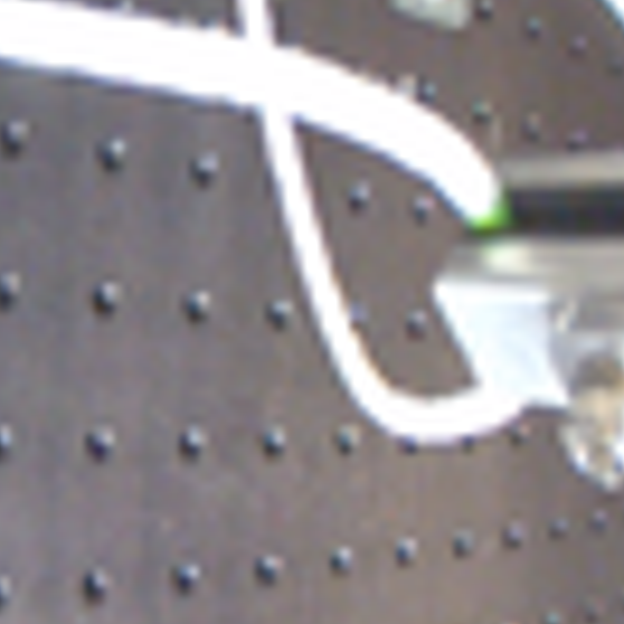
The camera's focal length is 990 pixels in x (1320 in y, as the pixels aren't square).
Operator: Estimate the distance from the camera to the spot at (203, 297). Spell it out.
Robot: Two hundred thirty-six millimetres
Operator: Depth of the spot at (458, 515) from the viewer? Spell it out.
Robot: Two hundred ninety-two millimetres
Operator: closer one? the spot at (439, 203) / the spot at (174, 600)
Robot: The spot at (174, 600)
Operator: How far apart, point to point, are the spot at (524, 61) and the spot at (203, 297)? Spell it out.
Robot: One hundred thirty-one millimetres
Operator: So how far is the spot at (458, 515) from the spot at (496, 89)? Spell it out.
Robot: Ninety-eight millimetres
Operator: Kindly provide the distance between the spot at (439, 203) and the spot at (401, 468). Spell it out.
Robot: Fifty-eight millimetres
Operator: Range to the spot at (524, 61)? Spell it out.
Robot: Three hundred eight millimetres
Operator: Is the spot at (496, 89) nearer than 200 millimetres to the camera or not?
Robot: No
